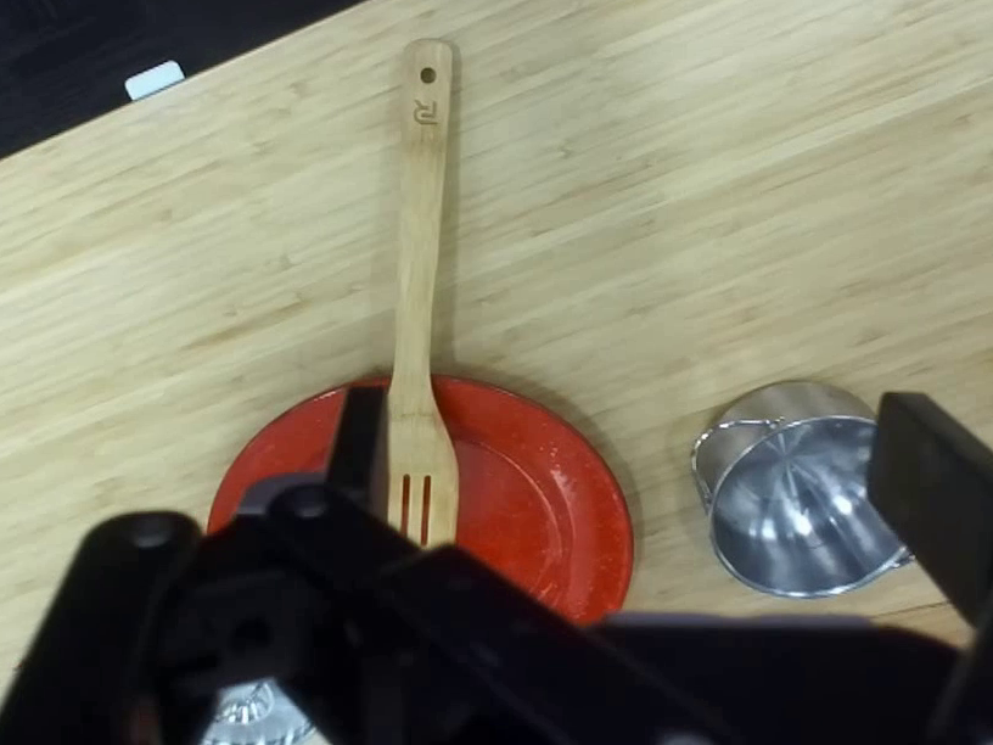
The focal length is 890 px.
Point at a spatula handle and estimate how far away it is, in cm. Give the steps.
Location: (428, 55)
Endpoints: (417, 402), (429, 41)
Apparent size = sqrt((429 - 417)**2 + (402 - 41)**2) = 361 px
Actual size ~ 19.0 cm
Depth = focal length * actual size / apparent size = 890 * 19.0 / 361 = 46.8 cm
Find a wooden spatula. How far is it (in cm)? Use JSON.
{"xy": [424, 466], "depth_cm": 50.2}
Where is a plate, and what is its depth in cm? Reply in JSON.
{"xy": [543, 505], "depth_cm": 55.0}
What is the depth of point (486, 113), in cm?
46.2
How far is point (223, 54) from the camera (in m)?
1.208
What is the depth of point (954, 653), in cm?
9.1
